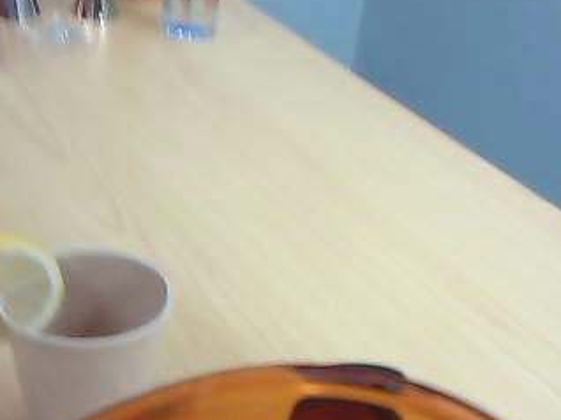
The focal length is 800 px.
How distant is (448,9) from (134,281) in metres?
2.114

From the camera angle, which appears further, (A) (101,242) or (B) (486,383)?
(A) (101,242)

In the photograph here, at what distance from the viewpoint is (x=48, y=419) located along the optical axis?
1.320 feet

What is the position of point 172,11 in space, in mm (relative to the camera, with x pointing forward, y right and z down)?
(972, -124, -231)

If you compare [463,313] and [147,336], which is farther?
[463,313]

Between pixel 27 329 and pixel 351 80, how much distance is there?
62.8cm

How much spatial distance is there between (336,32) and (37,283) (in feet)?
7.999

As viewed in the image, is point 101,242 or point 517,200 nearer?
point 101,242

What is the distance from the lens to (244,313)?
0.545m

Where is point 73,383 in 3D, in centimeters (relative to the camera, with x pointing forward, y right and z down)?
(38.0, -9.3, 7.9)

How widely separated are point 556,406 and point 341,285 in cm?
17.5

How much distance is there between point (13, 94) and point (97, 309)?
404 mm

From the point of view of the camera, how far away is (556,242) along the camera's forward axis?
0.679 m

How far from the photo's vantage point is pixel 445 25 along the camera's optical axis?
7.812 ft

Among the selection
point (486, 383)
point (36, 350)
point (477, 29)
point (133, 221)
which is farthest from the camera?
point (477, 29)

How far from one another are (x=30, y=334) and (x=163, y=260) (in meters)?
0.221

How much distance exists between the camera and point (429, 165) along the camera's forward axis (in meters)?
0.774

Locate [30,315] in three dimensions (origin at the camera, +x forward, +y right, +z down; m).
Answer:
(0.393, -0.115, 0.049)

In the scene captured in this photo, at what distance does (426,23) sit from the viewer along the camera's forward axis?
8.058ft

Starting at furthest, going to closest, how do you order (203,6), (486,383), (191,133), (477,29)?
(477,29) → (203,6) → (191,133) → (486,383)

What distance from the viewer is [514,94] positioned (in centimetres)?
213.8

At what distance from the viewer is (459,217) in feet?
2.275

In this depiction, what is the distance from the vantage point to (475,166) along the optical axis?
30.91 inches
